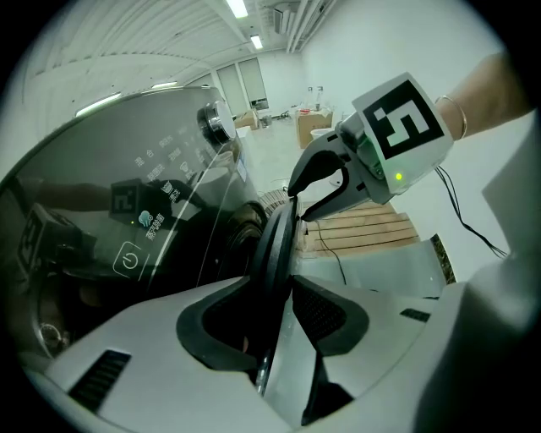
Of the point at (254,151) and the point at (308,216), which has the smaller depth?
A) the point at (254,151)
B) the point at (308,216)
B
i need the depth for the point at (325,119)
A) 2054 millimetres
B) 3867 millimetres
A
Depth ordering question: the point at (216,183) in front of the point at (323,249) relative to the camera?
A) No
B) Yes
B
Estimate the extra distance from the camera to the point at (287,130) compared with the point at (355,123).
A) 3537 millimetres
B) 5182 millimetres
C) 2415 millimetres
A
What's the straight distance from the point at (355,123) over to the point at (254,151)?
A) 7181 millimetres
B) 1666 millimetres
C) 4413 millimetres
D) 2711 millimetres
D
